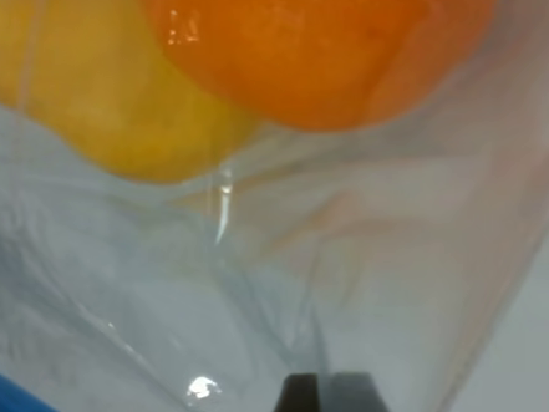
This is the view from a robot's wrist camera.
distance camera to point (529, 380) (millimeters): 165
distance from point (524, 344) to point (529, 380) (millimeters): 8
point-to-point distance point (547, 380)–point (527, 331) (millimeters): 11
